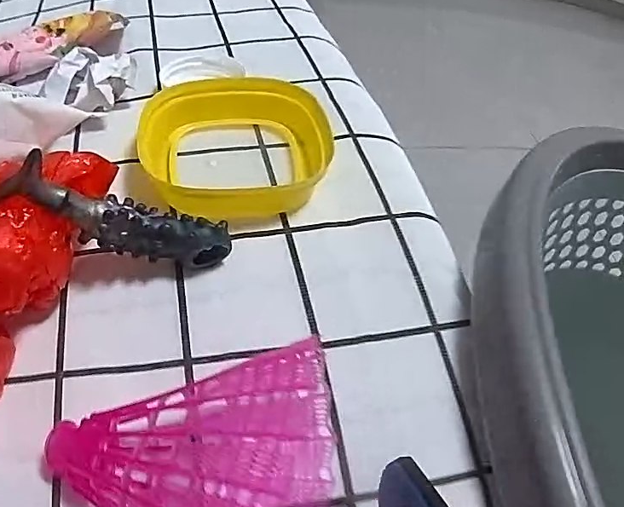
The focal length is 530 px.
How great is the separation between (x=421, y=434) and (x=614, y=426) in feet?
0.746

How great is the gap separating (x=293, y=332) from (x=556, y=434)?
0.081 m

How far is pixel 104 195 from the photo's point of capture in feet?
0.517

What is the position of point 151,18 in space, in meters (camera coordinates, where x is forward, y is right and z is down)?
(0.286, -0.088, -0.146)

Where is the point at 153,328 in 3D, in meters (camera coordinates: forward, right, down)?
(0.150, -0.047, 0.022)

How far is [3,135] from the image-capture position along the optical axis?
14.8 centimetres

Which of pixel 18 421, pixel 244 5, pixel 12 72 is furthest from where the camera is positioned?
pixel 244 5

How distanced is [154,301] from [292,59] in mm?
160

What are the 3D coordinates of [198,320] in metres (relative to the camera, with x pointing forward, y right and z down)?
(0.154, -0.034, 0.020)

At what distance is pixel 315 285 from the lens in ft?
0.549

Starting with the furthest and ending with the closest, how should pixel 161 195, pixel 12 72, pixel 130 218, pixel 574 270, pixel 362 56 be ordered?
pixel 362 56 → pixel 574 270 → pixel 12 72 → pixel 161 195 → pixel 130 218

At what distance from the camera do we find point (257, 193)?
173mm

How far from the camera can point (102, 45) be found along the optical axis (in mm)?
253

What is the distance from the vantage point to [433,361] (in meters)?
0.153

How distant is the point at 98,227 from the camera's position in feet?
0.466

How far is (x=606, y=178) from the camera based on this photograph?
229 millimetres

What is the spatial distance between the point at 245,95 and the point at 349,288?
0.099 meters

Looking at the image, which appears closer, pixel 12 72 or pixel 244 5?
pixel 12 72

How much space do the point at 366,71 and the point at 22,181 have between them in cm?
109.3

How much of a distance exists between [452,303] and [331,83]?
128 millimetres

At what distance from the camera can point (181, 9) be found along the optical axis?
11.67 inches

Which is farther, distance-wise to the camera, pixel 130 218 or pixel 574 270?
pixel 574 270

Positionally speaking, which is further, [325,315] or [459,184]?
[459,184]
